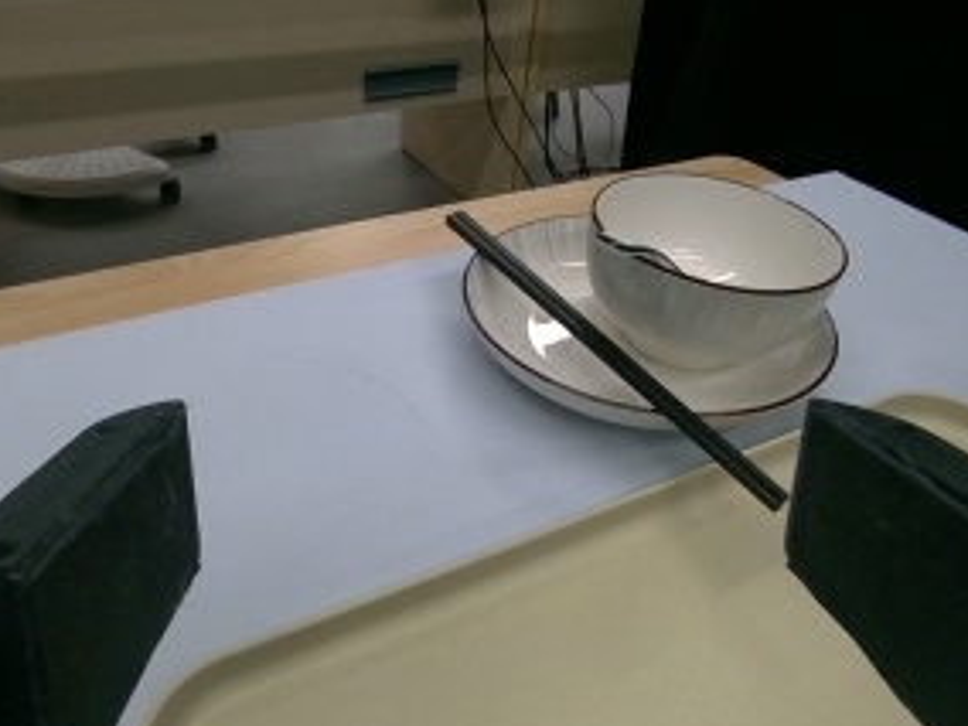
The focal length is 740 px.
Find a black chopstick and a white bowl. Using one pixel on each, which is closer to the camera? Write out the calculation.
Black chopstick: pixel (768, 492), depth: about 25.9 cm
White bowl: pixel (703, 315), depth: about 30.7 cm
Depths: 25.9 < 30.7
Closer to the camera: black chopstick
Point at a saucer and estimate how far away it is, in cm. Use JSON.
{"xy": [724, 386], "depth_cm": 34.9}
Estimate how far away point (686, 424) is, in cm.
28.4
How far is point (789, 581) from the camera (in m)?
0.270
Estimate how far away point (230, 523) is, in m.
0.285
